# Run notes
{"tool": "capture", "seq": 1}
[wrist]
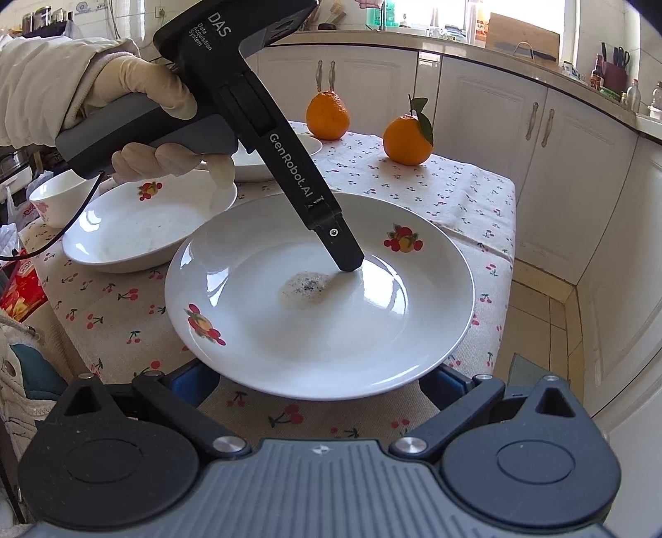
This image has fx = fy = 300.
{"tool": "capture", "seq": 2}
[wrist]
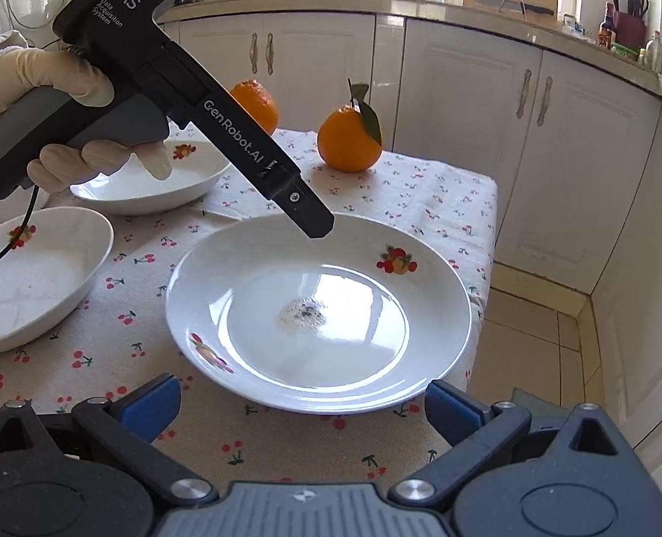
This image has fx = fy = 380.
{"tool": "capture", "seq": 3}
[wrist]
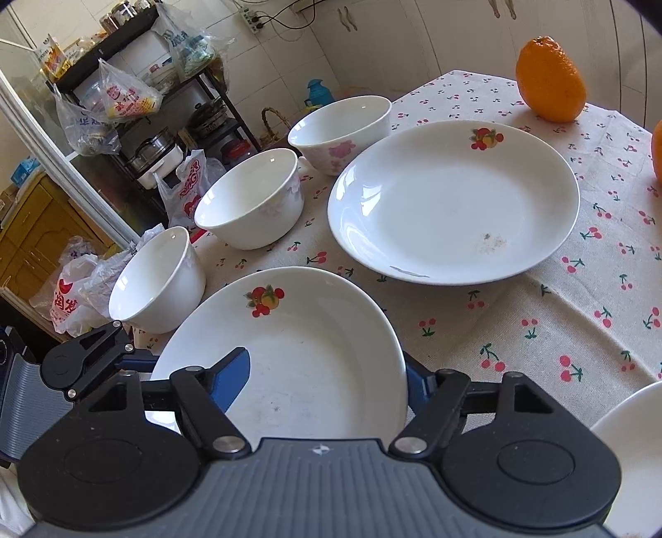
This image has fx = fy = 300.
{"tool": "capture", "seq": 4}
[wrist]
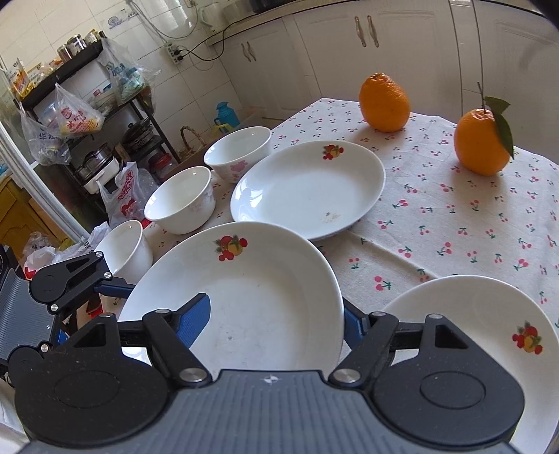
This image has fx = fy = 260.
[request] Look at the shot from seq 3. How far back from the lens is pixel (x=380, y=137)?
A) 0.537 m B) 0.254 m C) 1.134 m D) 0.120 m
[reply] B
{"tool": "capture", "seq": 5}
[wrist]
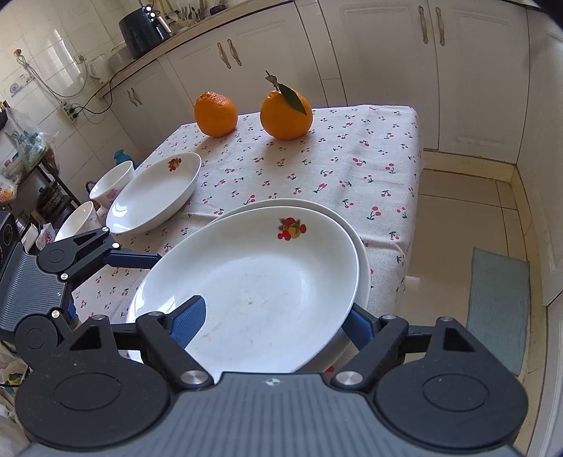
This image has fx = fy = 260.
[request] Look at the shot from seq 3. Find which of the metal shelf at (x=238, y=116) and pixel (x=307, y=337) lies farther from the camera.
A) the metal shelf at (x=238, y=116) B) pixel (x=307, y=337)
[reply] A
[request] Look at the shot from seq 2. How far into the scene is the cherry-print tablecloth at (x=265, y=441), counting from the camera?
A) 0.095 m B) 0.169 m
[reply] B
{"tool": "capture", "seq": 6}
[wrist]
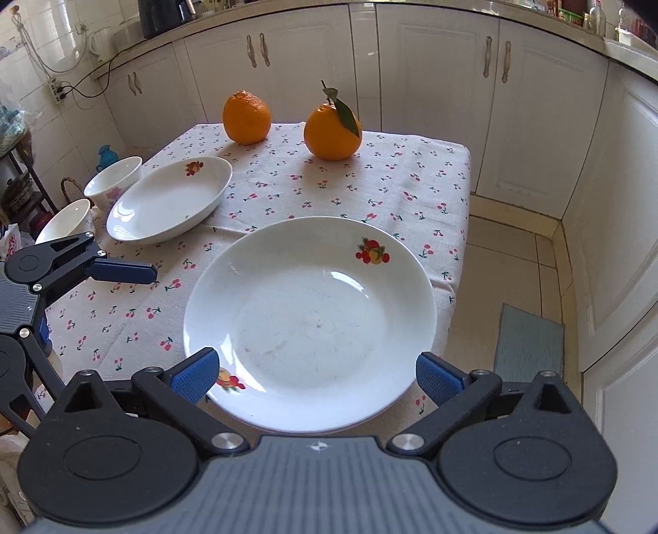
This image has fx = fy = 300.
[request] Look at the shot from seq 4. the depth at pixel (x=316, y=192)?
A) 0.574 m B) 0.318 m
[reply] B
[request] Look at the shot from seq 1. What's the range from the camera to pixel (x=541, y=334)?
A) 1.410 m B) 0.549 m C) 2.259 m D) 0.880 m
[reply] D
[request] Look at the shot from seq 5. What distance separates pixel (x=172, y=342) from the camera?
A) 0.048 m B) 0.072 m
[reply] B
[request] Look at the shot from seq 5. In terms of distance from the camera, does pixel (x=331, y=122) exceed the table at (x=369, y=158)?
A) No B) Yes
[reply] B
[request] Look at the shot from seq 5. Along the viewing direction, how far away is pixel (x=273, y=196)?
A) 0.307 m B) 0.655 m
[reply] A
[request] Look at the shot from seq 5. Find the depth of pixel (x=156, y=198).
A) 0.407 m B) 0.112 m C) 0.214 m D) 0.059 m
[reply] A
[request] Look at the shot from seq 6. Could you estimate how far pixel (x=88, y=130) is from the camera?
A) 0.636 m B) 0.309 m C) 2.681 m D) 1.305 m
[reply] D
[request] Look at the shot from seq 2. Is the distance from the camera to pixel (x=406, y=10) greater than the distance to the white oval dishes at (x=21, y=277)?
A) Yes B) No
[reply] A
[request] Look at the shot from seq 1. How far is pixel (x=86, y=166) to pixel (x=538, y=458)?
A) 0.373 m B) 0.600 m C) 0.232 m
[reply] C
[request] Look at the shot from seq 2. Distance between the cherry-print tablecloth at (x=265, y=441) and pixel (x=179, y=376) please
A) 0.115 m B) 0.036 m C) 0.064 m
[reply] C
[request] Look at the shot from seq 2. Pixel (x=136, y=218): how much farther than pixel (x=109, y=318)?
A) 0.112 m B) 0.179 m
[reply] A
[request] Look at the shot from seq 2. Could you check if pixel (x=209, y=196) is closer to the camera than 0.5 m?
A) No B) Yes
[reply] B
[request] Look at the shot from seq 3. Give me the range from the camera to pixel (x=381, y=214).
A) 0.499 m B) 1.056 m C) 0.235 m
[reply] C
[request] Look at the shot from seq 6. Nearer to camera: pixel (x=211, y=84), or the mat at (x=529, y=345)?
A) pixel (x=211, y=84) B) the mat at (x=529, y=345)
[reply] B
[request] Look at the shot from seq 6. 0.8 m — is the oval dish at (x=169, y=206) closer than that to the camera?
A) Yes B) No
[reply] A
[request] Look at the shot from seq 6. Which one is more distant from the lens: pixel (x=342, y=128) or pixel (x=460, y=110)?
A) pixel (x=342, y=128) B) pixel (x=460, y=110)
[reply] B
